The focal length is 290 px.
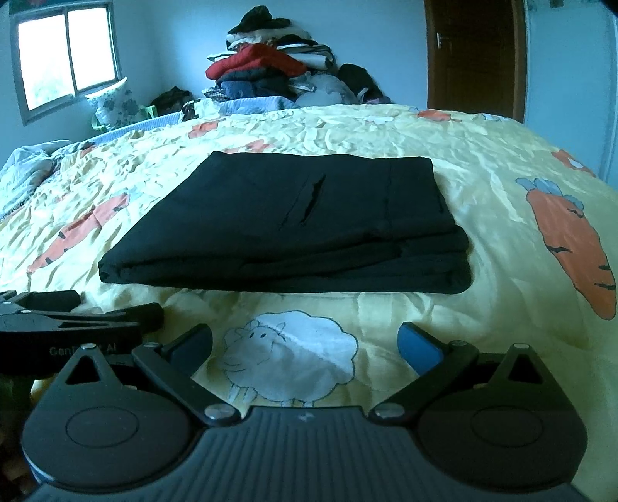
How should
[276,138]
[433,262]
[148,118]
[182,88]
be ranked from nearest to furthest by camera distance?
[433,262] < [276,138] < [148,118] < [182,88]

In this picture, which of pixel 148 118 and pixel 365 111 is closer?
pixel 365 111

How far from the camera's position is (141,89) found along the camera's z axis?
216.3cm

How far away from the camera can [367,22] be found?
1.723m

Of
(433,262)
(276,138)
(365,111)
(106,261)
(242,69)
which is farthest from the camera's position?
(242,69)

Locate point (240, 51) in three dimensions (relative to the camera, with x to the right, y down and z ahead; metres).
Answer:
(-0.497, -1.506, 1.615)

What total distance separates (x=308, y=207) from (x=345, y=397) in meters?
0.140

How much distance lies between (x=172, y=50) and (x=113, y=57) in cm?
66.3

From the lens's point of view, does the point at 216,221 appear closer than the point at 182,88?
Yes

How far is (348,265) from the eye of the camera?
0.558 feet

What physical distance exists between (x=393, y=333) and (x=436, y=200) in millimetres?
115

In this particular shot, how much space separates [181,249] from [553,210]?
1.120 ft

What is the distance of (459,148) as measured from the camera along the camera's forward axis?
352 mm

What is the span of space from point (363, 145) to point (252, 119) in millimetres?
398

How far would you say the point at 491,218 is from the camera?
8.30 inches

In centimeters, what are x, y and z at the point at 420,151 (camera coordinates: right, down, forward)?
(15.4, -15.3, 35.7)

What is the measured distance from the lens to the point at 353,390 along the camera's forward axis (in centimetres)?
12.4

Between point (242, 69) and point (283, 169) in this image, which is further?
point (242, 69)

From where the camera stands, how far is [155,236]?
0.217 metres

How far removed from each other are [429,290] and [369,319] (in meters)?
0.041

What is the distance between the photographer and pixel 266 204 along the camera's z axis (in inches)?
9.19

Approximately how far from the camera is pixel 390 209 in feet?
0.648

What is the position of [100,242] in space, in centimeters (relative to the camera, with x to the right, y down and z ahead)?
(-23.3, -2.1, 25.8)
